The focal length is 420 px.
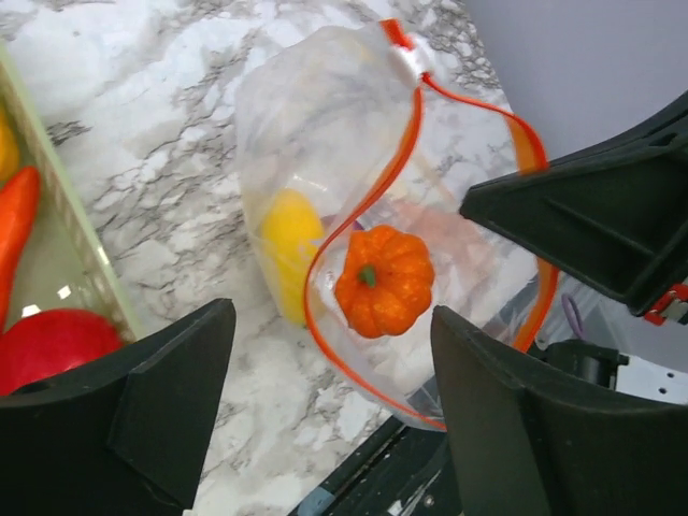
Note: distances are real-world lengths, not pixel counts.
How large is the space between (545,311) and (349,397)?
0.27m

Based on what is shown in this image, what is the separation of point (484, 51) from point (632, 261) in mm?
565

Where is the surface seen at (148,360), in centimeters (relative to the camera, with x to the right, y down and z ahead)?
(-4.3, 2.1, 9.1)

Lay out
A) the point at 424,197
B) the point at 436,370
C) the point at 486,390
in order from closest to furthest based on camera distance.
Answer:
the point at 486,390 → the point at 436,370 → the point at 424,197

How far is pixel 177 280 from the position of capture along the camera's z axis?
0.36m

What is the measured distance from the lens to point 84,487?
0.07 m

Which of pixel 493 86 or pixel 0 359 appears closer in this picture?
pixel 0 359

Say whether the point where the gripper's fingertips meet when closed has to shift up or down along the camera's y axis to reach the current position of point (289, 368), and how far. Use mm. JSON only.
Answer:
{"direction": "down", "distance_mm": 82}

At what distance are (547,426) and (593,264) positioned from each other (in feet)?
0.48

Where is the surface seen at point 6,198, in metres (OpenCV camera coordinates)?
(-0.223, -0.043, 0.273)

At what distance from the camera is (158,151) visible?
0.37 metres

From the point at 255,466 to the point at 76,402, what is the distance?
1.140 feet

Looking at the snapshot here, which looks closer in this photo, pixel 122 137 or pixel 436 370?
pixel 436 370

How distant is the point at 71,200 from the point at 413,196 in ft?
1.19

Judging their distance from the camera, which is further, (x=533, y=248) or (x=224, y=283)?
(x=224, y=283)

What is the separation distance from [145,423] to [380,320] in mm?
206

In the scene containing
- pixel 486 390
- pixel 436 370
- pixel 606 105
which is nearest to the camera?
pixel 486 390

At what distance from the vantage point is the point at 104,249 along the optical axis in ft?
1.10

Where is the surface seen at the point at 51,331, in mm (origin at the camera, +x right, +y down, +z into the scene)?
(-180, 42, 254)

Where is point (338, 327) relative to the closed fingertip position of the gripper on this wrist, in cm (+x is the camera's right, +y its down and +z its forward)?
(0.2, 1.6, 8.2)

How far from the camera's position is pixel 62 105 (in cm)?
33.3

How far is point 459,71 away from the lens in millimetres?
595

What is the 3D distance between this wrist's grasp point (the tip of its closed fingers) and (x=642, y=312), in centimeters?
12.6

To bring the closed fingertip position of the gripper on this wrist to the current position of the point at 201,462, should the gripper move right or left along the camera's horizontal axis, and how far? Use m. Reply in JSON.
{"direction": "left", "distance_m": 0.036}

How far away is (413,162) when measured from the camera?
1.718 feet

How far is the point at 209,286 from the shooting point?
1.225ft

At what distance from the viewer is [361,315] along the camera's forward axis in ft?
0.93
